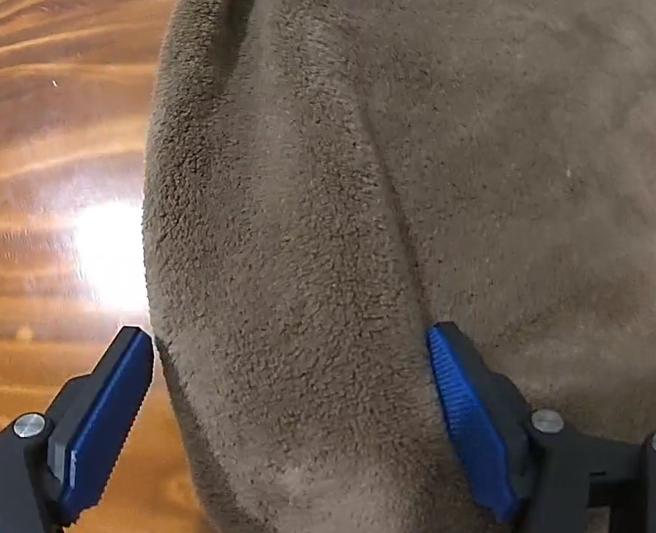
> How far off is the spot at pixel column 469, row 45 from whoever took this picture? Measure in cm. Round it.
15 cm
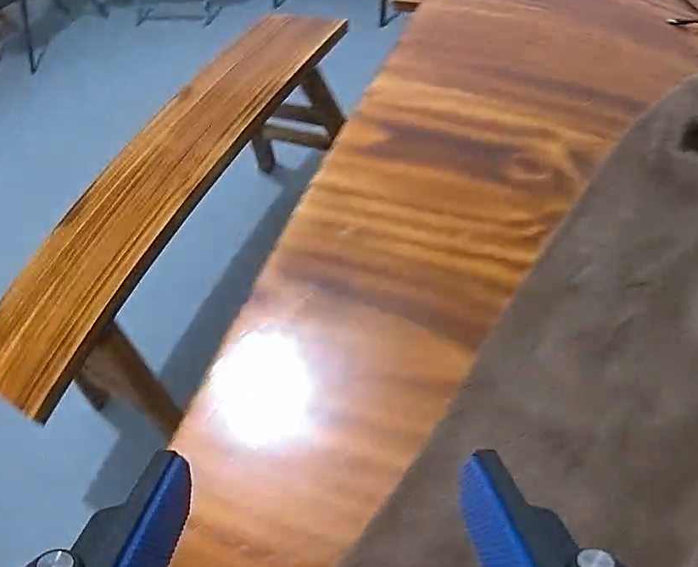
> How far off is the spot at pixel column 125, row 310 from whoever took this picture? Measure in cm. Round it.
121 cm
